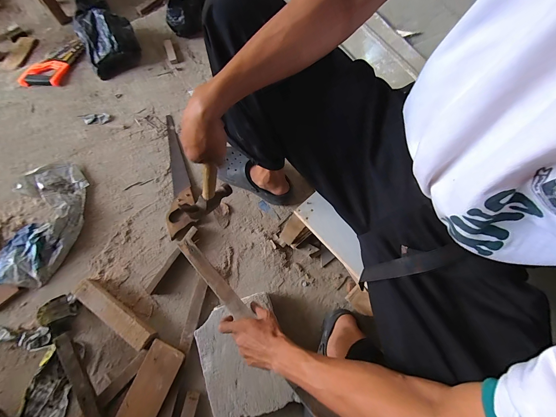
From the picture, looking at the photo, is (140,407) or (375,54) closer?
(140,407)

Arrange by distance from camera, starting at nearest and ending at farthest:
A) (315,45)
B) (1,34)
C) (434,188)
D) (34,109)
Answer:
(434,188) < (315,45) < (34,109) < (1,34)

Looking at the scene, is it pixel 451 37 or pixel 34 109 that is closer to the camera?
pixel 451 37

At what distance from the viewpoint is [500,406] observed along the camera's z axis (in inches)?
8.10

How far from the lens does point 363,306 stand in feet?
1.987

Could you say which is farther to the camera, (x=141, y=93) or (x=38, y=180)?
(x=141, y=93)

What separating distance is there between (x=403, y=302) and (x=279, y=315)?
0.391m

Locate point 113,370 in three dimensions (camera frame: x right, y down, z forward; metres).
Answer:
(-0.419, 0.411, 0.654)

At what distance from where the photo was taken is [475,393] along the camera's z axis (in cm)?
24.0

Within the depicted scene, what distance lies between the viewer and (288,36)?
317mm

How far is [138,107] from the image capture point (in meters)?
0.884

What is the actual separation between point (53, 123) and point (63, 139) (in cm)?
8.0

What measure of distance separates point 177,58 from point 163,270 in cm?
76.8

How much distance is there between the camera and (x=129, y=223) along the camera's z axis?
76.5 centimetres

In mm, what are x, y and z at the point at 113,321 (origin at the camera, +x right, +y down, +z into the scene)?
(-412, 281, 642)

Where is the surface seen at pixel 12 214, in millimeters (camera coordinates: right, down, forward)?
(-792, 17, 752)

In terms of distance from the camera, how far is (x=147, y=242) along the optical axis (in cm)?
75.0

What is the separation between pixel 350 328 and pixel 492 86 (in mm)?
544

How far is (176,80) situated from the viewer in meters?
0.900

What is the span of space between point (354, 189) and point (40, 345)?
0.843 m

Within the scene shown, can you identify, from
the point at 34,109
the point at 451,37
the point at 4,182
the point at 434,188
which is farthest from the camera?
the point at 34,109

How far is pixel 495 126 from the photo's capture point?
0.740 ft

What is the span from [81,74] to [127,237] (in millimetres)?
633
